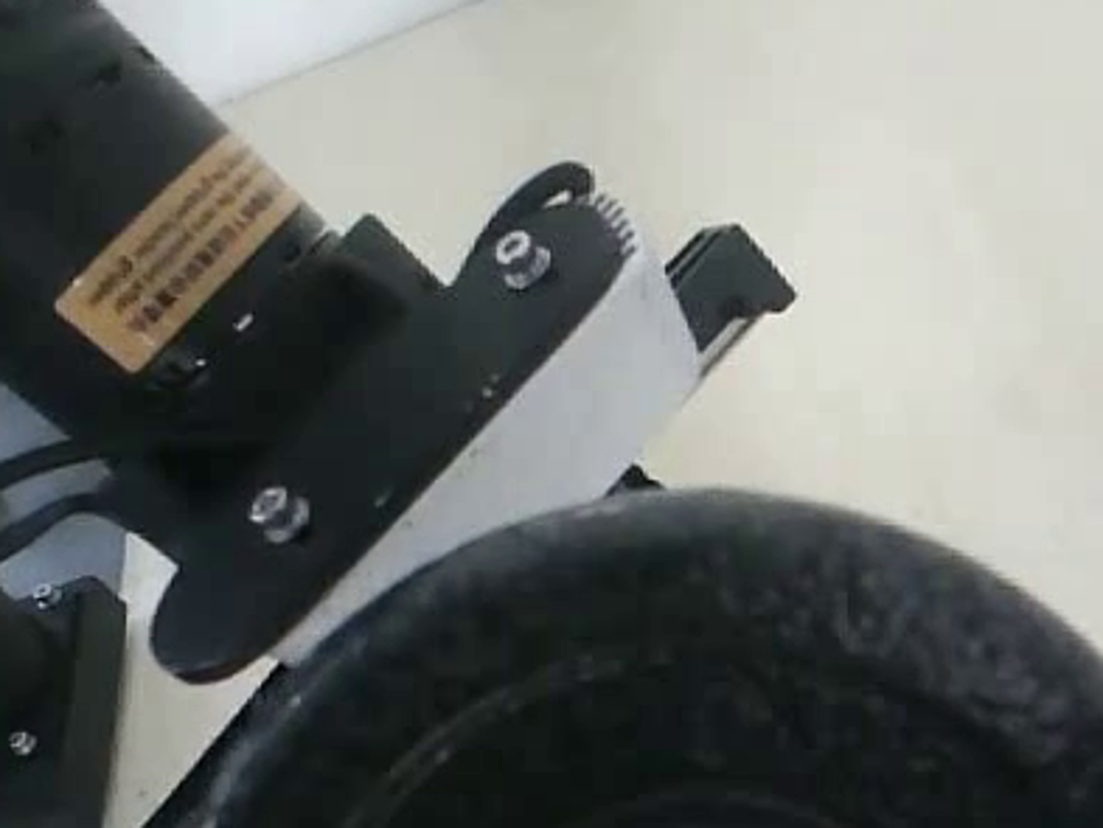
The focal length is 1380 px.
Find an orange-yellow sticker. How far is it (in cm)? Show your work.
Pixel: (186, 245)
Opposite edges: (93, 341), (268, 166)
Span in the image = √((268 - 93)² + (341 - 166)²) = 247 px
True span ≈ 3.5 cm
Depth = focal length × true span / span in the image = 1380 × 3.5 / 247 = 19.6 cm
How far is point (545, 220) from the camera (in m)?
0.16
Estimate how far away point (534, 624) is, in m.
0.09
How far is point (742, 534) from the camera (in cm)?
9.4
